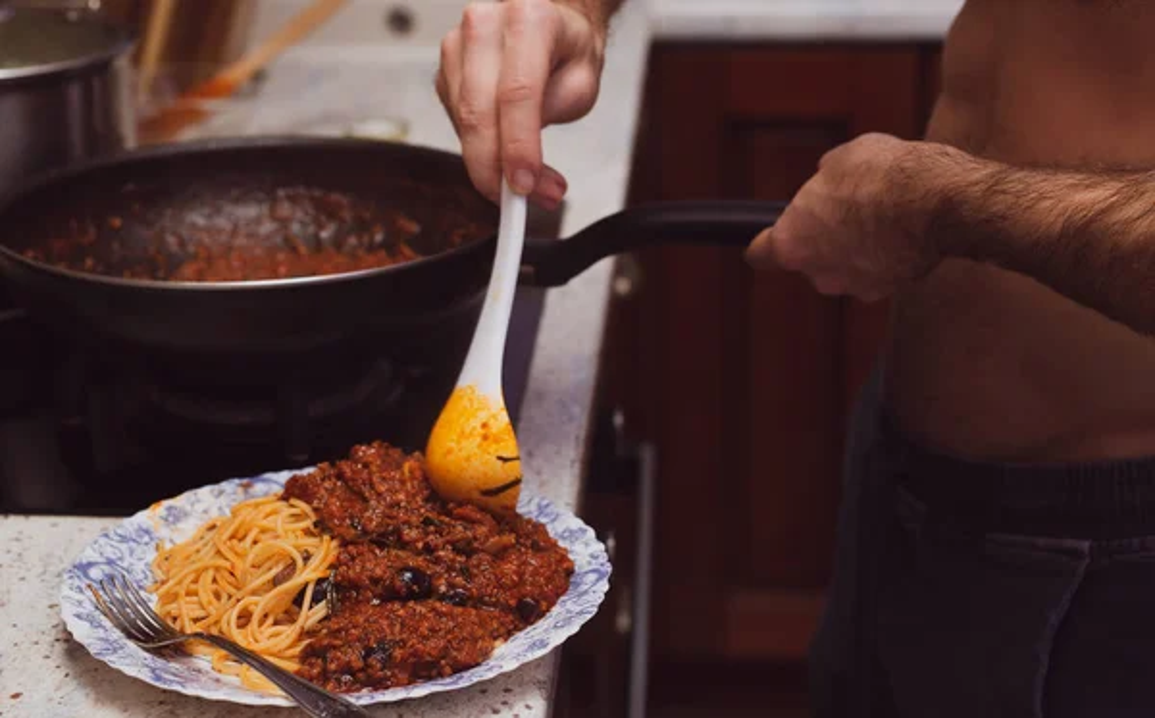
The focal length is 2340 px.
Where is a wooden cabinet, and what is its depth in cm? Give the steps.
Pixel: (745, 339)
Opposite edges: (722, 657), (769, 51)
Span in the image = √((769 − 722)² + (657 − 51)²) = 608 px
Real span ≈ 62.4 cm
Distance = focal length × real span ÷ span in the image = 2340 × 62.4 ÷ 608 = 240.2 cm
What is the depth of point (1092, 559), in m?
1.333
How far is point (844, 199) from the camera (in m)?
1.305
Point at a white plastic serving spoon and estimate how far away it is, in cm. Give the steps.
Pixel: (480, 393)
Opposite edges: (468, 501), (511, 189)
Span in the image = √((511 − 468)² + (501 − 189)²) = 315 px
Real span ≈ 16.0 cm
Distance = focal length × real span ÷ span in the image = 2340 × 16.0 ÷ 315 = 118.9 cm
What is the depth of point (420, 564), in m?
1.125
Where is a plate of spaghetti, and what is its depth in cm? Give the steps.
Pixel: (341, 582)
Opposite edges: (64, 589), (607, 578)
Span in the image = √((607 − 64)² + (589 − 578)²) = 543 px
Real span ≈ 26.3 cm
Distance = focal length × real span ÷ span in the image = 2340 × 26.3 ÷ 543 = 113.3 cm
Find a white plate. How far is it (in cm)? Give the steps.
Pixel: (226, 688)
Opposite edges: (60, 595), (603, 595)
Span in the image = 603 − 60 = 543 px
Real span ≈ 26.2 cm
Distance = focal length × real span ÷ span in the image = 2340 × 26.2 ÷ 543 = 112.9 cm
